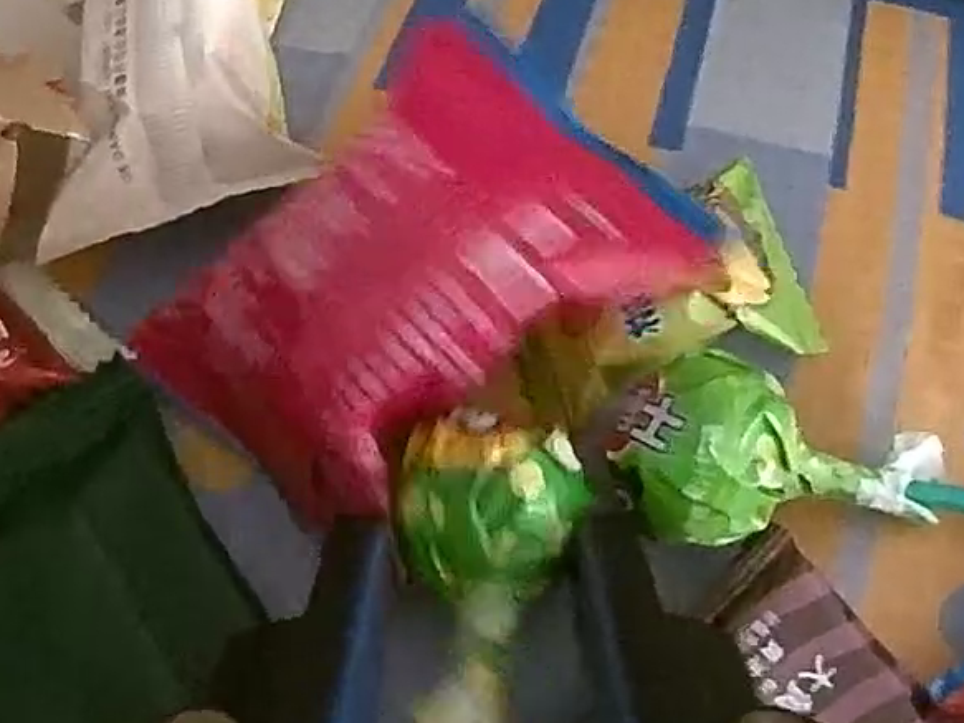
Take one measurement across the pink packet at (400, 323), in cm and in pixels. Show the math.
Actual size ≈ 5.9 cm
Opposite edges: (266, 469), (581, 129)
Size in the image = √((581 − 266)² + (469 − 129)²) = 463 px
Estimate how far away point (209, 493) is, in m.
0.140
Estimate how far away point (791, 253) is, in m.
0.153
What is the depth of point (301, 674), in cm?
8.1
